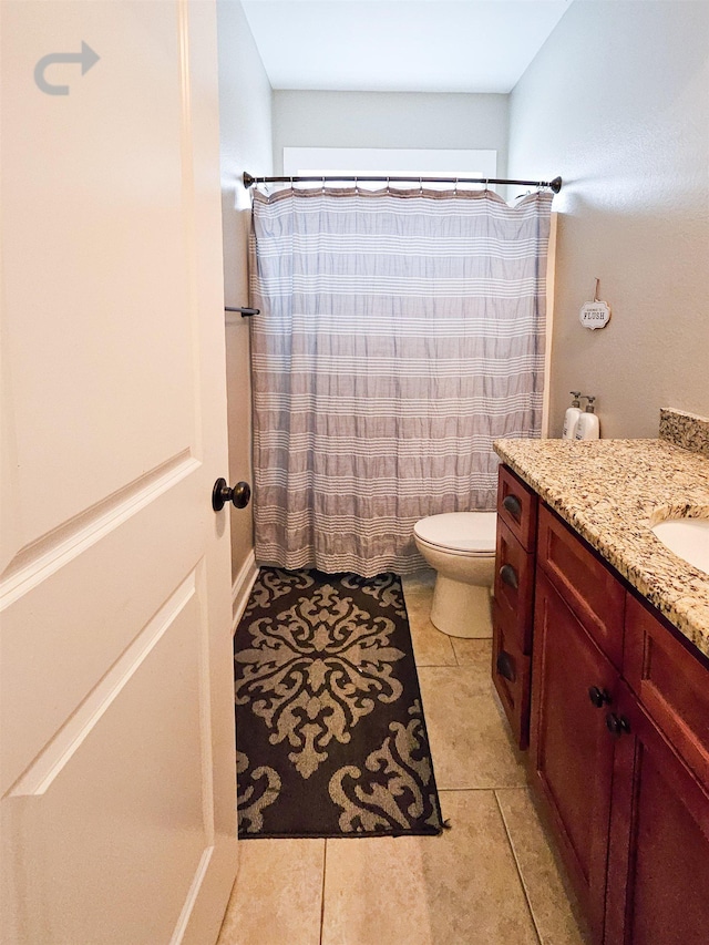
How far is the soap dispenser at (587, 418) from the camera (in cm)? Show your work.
Edge pixels: (588, 396), (588, 441)
Actual span ≈ 15.9 cm
Span in pixels = 441 - 396 = 45 px
Focal length ≈ 580 px
Distance from the camera = focal length × actual span / span in pixels = 580 × 15.9 / 45 = 204.9 cm
